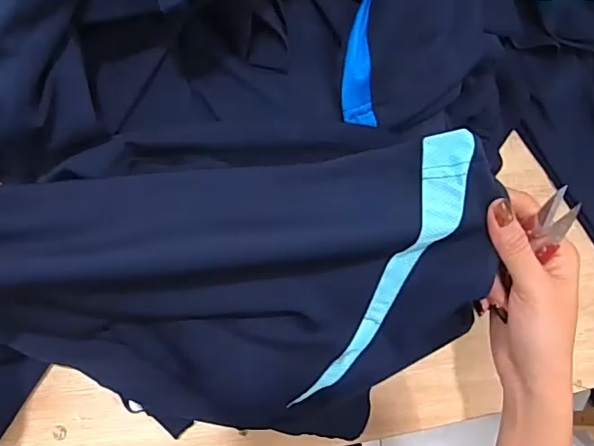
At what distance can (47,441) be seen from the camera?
0.373 meters

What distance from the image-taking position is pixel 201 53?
0.346m

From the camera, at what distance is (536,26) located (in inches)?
19.42

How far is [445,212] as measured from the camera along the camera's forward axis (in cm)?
31.7

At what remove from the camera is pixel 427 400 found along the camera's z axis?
1.449 ft

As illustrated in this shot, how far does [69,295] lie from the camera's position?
29.3cm

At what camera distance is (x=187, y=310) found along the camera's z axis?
318 mm

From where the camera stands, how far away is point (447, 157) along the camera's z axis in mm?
315

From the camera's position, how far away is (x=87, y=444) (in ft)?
1.243
